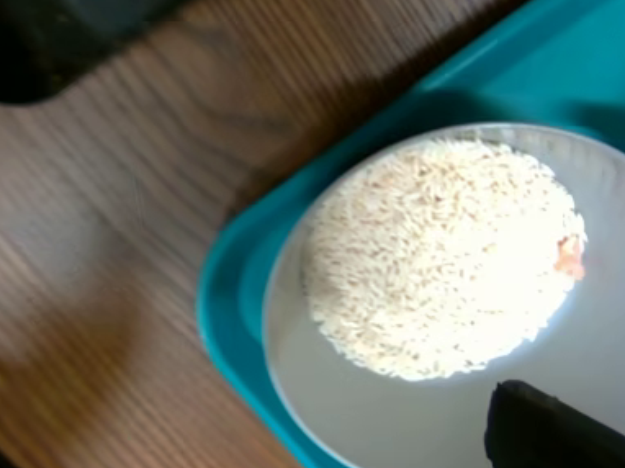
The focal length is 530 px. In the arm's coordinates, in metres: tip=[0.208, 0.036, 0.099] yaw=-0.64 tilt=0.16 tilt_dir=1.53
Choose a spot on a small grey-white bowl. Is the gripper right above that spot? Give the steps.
Small grey-white bowl: at (607, 359)
Going straight down, the gripper lands at: (260, 227)
Error right in the picture ≈ 0.112 m
Error up in the picture ≈ -0.034 m
Picture right, in the arm's axes = (cos(yaw), sin(yaw)) = (cos(-0.64), sin(-0.64)) = (0.802, -0.597)
Picture up, in the arm's axes = (-sin(yaw), cos(yaw)) = (0.597, 0.802)
Move = error right * picture right + error up * picture up = 0.112 * (0.802, -0.597) + (-0.034) * (0.597, 0.802) = (0.070, -0.094) m
Goal = tip + move = (0.208, 0.036) + (0.070, -0.094) = (0.278, -0.058) m
Distance to move = sqrt(0.070^2 + (-0.094)^2) = 0.117 m
Lined up (within 0.02 m)? 0.117 >= 0.02, so no
